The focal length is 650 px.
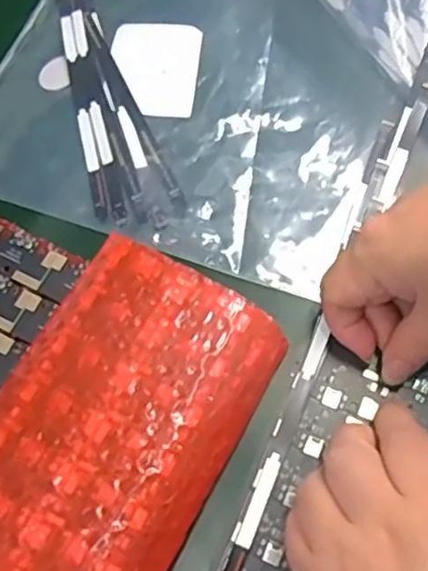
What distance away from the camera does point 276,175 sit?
1.090 ft

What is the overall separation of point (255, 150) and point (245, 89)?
38 mm

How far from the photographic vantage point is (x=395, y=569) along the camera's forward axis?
0.222m

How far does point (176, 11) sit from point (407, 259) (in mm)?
213

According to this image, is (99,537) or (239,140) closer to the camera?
(99,537)

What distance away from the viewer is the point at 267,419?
11.36 inches

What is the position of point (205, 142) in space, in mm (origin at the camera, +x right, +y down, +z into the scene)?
(-4, -75, 340)

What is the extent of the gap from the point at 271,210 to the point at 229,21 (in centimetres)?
11.9

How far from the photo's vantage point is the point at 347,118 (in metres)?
0.336

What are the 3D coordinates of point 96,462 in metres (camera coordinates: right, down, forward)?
(-0.045, 0.068, 0.260)

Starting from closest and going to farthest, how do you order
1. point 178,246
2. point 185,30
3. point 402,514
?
point 402,514, point 178,246, point 185,30

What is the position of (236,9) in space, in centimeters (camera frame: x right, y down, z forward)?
(1.3, -15.7, 36.3)

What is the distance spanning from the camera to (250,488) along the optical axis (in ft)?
0.919

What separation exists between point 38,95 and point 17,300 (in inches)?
4.75

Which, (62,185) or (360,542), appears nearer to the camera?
(360,542)

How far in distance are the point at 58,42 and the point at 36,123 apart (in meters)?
0.056

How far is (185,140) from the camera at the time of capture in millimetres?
341

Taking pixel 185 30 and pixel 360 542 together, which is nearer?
pixel 360 542

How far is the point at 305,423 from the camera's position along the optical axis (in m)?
0.287

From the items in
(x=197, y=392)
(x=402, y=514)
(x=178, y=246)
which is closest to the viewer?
(x=402, y=514)

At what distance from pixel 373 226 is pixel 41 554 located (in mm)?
174

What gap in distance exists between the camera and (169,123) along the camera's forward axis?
34.6cm

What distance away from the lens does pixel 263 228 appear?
1.051 ft
